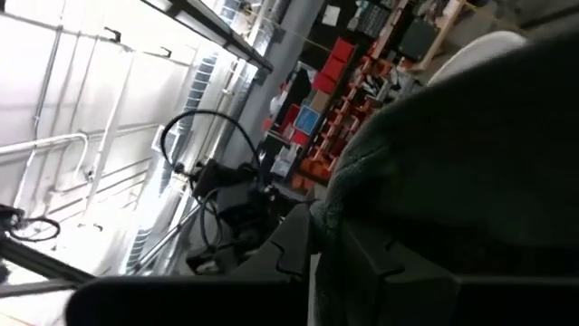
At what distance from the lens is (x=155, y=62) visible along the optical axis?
3267 mm

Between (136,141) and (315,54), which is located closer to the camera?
(136,141)

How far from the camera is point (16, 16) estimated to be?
177.0 cm

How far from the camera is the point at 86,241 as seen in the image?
11.320 ft

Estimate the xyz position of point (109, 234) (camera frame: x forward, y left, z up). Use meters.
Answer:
(3.872, 2.399, -0.959)

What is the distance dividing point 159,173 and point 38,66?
2356mm

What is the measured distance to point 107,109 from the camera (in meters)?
2.907

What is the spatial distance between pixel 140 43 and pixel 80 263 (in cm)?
267.4

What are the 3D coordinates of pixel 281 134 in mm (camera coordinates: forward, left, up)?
(4507, 124, 436)

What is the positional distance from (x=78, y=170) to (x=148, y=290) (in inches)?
139.30

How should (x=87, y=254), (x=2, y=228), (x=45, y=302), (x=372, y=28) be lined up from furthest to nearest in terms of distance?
1. (x=372, y=28)
2. (x=87, y=254)
3. (x=45, y=302)
4. (x=2, y=228)

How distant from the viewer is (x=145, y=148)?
3878mm

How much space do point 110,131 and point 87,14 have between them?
1.176 meters

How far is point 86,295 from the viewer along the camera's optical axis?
1.39 inches

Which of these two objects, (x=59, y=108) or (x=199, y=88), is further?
(x=199, y=88)

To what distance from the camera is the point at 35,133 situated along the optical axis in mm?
2272

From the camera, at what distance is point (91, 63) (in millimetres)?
2466

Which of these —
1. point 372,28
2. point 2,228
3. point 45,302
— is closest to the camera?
point 2,228

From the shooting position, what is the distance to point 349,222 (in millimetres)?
86

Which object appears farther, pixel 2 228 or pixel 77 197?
pixel 77 197

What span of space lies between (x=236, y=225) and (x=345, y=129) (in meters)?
1.925

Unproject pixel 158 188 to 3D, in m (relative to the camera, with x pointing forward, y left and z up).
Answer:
(4.338, 1.948, -0.384)

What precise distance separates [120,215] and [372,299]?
4566 mm
